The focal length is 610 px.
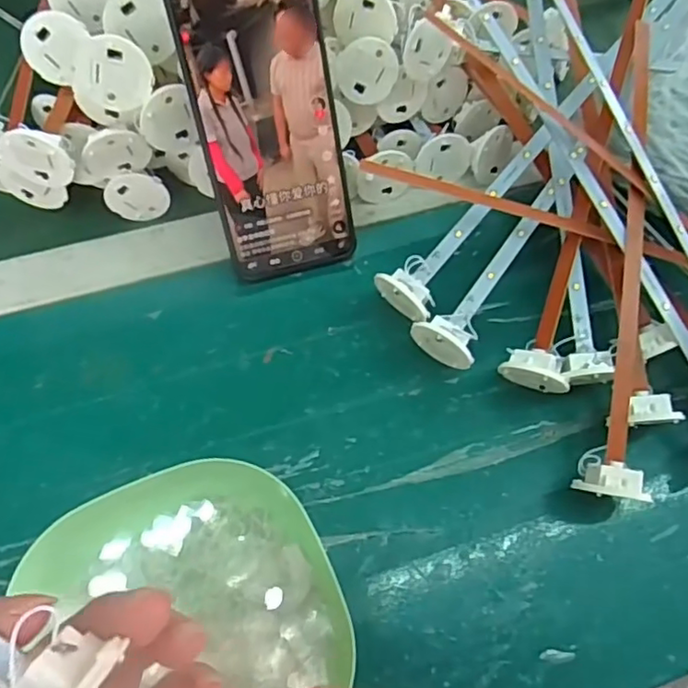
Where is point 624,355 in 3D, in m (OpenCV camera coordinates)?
(0.153, 0.007, 0.328)

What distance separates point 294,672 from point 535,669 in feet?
0.390

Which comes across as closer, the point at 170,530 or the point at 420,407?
the point at 170,530

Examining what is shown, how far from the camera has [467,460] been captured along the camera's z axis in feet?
1.102

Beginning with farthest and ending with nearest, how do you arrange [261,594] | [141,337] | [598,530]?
[141,337] → [598,530] → [261,594]

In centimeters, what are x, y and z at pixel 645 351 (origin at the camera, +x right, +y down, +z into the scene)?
(17.0, 0.4, 34.1)

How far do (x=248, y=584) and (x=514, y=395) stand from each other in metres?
0.181

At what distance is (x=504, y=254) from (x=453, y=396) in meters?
0.090

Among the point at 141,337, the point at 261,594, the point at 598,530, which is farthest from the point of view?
the point at 141,337

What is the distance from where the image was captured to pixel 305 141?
0.351m

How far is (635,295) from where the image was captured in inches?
13.10

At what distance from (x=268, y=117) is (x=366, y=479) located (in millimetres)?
206

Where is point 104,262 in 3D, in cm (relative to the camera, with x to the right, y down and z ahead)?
(-15.0, -5.1, 38.5)

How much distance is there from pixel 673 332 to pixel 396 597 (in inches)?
8.22

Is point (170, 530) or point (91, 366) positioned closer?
point (170, 530)

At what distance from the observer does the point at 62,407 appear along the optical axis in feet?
1.101

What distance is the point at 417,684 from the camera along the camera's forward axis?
11.38 inches

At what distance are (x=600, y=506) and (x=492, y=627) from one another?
3.51 inches

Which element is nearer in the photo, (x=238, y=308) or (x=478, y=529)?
(x=478, y=529)

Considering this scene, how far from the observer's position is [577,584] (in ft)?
1.021

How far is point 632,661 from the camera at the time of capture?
0.978ft

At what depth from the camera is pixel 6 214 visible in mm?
416

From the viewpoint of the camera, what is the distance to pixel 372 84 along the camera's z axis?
391mm
